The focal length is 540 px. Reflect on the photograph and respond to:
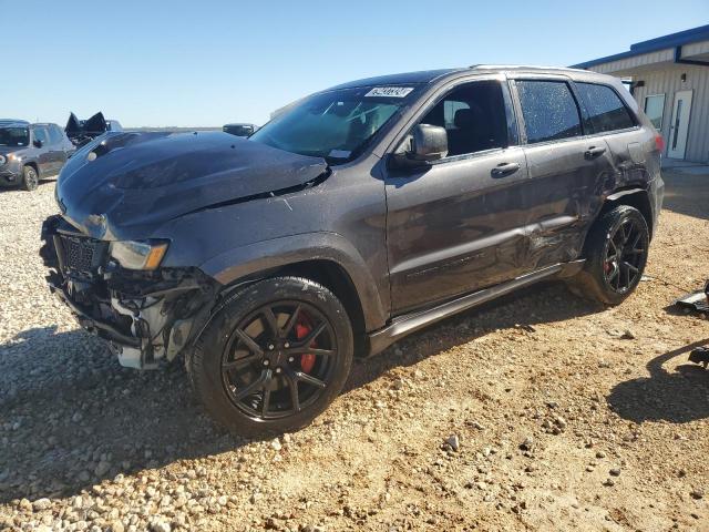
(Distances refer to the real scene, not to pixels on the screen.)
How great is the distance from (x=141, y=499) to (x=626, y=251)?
4111 millimetres

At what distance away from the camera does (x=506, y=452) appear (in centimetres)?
277

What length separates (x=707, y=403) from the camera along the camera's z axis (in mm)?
3141

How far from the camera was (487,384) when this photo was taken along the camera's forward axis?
3.44 m

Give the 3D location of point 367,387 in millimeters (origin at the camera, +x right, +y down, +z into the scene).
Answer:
(81, 767, 3428)

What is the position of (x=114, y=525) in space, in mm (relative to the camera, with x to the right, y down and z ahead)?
(-1018, 1103, 2301)

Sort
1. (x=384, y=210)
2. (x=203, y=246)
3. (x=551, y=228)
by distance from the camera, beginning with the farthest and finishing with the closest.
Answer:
(x=551, y=228)
(x=384, y=210)
(x=203, y=246)

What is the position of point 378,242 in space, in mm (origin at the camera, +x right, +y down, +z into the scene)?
(133, -133, 3027)

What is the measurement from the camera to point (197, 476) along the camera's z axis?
8.64ft

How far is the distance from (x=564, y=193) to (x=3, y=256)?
6.57 meters

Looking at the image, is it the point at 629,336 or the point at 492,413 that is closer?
the point at 492,413

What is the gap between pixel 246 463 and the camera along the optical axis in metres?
2.71

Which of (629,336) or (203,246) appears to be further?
(629,336)

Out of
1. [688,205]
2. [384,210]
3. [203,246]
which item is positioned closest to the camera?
[203,246]

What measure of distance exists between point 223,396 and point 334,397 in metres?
0.66

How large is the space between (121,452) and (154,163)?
59.5 inches

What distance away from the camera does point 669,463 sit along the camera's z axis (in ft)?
8.68

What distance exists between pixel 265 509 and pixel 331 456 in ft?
1.56

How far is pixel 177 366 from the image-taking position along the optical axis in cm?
363

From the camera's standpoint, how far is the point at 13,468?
2.69 metres

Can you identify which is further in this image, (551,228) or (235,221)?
(551,228)

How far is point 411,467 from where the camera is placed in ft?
8.80

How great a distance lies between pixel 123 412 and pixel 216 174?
5.06 feet
